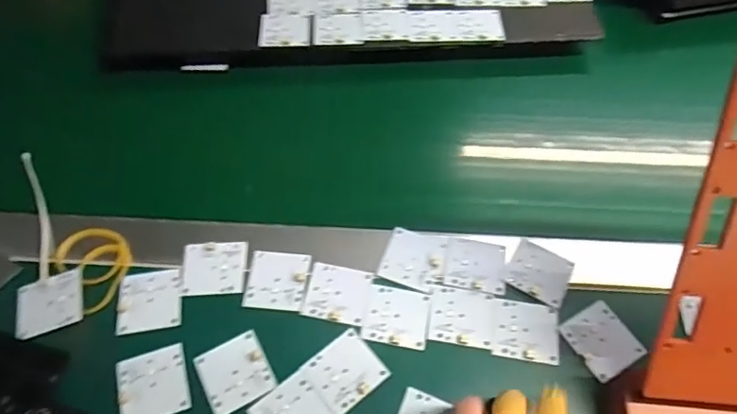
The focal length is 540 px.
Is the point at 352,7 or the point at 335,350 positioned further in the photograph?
the point at 352,7

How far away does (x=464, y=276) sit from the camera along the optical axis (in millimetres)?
418

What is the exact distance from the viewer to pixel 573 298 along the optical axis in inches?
16.26

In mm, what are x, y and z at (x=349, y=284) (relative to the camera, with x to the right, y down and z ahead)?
(-15, 60, 415)

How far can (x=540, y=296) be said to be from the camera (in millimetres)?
409

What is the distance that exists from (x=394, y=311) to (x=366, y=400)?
0.067 meters

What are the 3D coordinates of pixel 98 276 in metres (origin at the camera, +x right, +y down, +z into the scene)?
(-0.208, 0.054, 0.415)

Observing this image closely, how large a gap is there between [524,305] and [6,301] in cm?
39.5

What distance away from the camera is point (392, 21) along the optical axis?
538 mm

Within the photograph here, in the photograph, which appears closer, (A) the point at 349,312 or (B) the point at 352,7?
(A) the point at 349,312

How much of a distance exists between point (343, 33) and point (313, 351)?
0.307 meters

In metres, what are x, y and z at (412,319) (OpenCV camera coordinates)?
(0.033, 0.083, 0.401)

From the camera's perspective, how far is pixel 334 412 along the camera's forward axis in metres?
0.366

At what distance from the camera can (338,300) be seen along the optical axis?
16.09 inches

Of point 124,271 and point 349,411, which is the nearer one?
point 349,411

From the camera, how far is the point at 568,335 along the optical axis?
1.299 feet

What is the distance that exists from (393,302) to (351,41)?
10.34 inches

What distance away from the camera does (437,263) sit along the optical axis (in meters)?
0.422

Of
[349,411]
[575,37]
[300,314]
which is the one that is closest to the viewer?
[349,411]

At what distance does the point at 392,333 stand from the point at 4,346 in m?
0.267

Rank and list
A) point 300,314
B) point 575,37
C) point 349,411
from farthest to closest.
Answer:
point 575,37 > point 300,314 > point 349,411

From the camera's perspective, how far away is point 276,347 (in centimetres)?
39.0

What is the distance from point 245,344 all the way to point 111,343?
0.096 m
